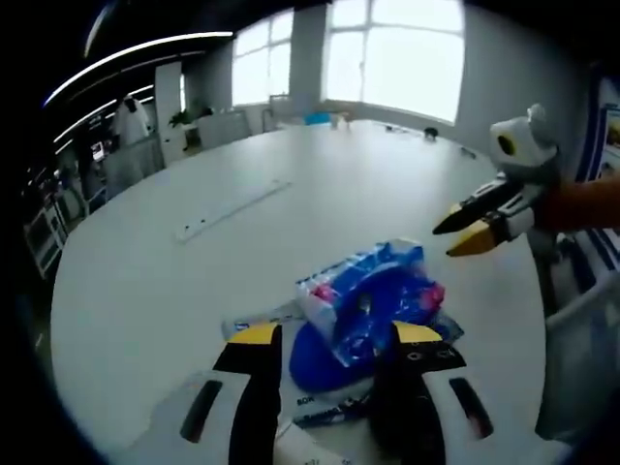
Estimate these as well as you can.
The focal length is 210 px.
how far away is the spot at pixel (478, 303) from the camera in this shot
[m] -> Approximately 0.213 meters.
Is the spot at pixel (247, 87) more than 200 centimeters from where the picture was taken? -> yes
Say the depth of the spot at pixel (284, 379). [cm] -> It's 14.2 centimeters away.
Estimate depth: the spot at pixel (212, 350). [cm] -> Close to 16.1 centimeters.
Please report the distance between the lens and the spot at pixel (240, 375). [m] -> About 0.060 meters.
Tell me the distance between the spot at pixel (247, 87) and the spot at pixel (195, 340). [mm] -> Around 4203 millimeters.
